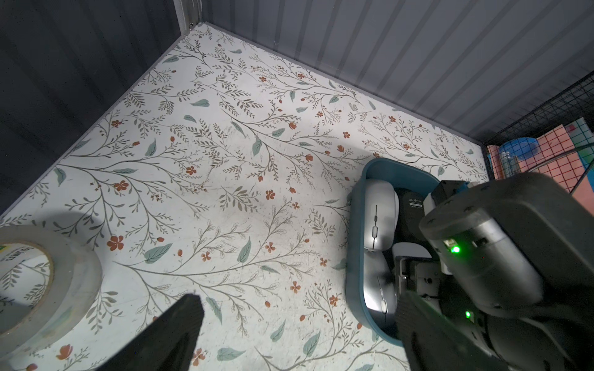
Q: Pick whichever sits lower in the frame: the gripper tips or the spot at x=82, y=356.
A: the spot at x=82, y=356
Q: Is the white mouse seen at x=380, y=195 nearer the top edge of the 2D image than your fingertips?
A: yes
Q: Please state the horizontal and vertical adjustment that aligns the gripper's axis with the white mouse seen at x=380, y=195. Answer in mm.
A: right: 131 mm and down: 72 mm
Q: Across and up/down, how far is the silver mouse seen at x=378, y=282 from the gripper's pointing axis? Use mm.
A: right: 115 mm and down: 159 mm
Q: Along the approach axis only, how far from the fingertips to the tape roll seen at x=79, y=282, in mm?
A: around 86 mm
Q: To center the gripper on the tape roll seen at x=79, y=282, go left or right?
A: left
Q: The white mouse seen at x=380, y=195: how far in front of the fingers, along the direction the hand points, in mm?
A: around 220 mm
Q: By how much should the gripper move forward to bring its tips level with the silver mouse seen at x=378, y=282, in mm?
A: around 141 mm
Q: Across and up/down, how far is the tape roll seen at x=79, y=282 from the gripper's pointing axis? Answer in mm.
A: left: 223 mm and down: 92 mm
